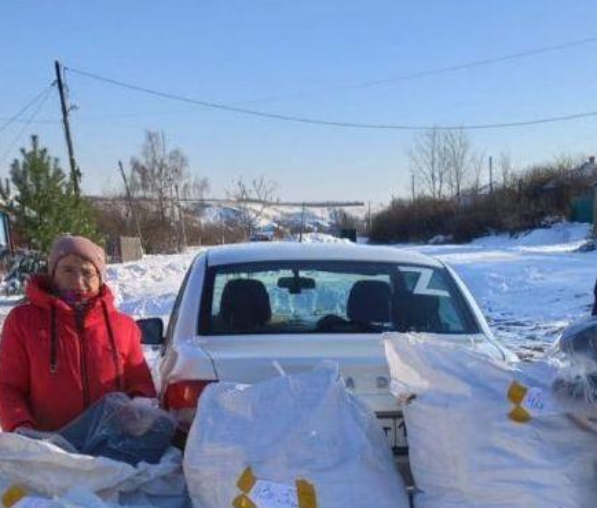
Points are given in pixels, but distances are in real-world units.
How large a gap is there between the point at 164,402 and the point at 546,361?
1605 millimetres

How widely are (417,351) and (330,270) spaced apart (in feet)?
5.86

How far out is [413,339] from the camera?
2598 millimetres

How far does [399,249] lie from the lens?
16.1 feet

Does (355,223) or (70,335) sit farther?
(355,223)

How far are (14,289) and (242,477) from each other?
18.7 metres

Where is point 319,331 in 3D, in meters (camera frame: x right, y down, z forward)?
(0.11, 0.38, 3.74)

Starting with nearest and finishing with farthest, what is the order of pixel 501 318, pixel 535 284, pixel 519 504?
pixel 519 504
pixel 501 318
pixel 535 284

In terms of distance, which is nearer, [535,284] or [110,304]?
[110,304]

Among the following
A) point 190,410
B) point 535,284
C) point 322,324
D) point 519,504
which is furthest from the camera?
point 535,284

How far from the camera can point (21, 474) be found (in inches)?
96.2

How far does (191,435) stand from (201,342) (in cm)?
105

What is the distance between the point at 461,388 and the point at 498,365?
0.15m

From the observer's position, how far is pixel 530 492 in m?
2.26

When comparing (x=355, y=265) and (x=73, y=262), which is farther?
(x=355, y=265)

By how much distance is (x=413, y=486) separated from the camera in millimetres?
2743

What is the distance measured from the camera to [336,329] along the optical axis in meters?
3.76

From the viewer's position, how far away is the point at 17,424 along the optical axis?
2.97 metres

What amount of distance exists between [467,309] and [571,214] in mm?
40335

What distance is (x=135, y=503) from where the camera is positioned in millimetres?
2481

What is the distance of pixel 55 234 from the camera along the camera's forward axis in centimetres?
1817

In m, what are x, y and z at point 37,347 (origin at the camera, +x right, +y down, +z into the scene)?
(-1.00, 0.37, 3.10)

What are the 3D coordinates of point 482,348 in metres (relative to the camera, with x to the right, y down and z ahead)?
(0.87, 0.45, 3.56)
